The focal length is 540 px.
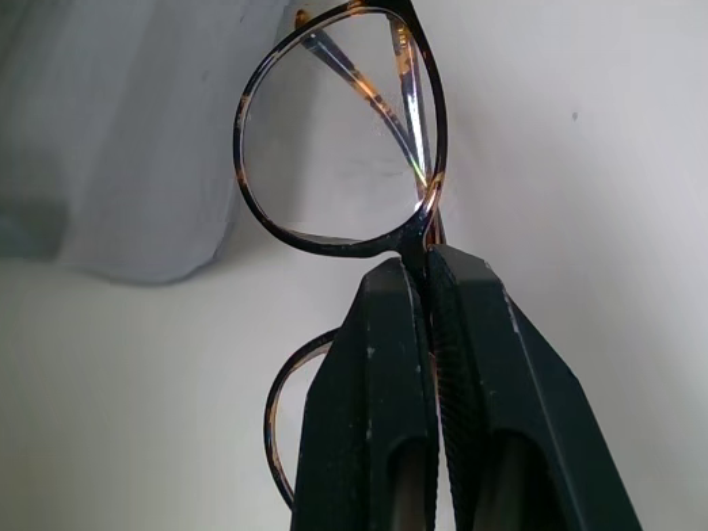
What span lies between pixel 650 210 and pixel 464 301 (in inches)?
6.66

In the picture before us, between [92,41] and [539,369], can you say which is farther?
[92,41]

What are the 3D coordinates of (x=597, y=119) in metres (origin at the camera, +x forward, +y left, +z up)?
(0.218, -0.102, 0.061)

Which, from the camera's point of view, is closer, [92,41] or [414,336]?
[414,336]

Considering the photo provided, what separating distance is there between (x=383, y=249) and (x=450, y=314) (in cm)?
3.7

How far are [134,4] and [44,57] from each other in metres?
0.041

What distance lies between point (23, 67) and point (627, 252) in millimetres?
238

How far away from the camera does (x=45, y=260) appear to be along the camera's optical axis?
0.175 m

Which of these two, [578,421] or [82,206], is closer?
[578,421]

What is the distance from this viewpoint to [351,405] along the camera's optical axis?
6.6 centimetres

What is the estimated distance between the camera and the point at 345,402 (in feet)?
0.217

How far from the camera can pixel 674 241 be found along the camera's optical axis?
0.667ft

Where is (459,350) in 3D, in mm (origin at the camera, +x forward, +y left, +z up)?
(69, -14, -11)

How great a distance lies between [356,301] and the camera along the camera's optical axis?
0.268ft

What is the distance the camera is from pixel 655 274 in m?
0.198

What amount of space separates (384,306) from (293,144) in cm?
13.4

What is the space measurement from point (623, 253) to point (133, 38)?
207mm

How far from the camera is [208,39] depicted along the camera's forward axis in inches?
8.30

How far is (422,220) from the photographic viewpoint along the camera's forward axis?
0.107 metres

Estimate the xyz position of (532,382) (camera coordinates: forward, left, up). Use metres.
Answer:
(0.064, -0.021, -0.014)

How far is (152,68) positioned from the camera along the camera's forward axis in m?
0.205
